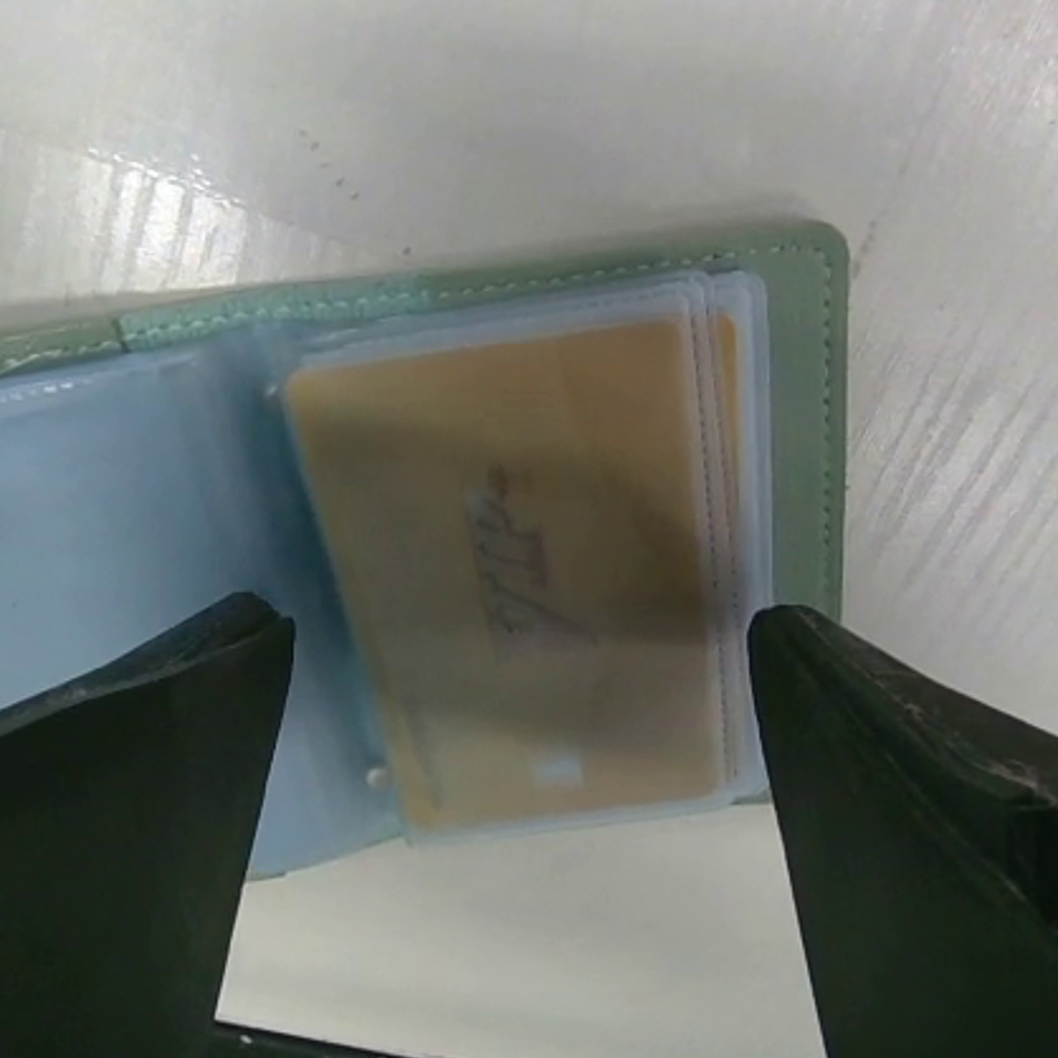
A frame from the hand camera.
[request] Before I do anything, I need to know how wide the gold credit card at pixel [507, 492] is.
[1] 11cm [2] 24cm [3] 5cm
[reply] 3
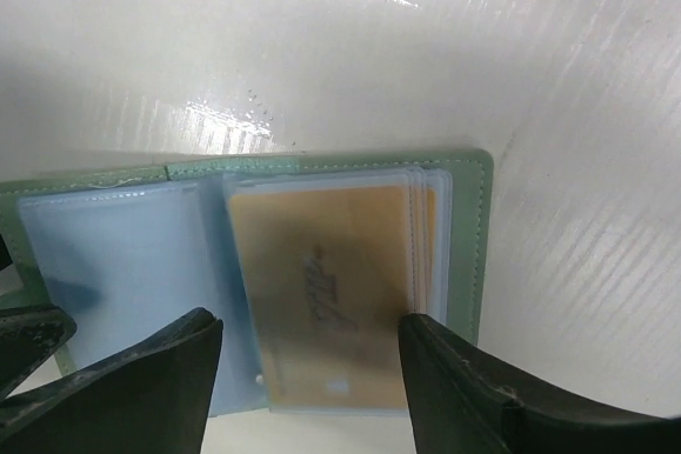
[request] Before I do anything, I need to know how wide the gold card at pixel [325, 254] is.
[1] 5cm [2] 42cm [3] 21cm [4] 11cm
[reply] 1
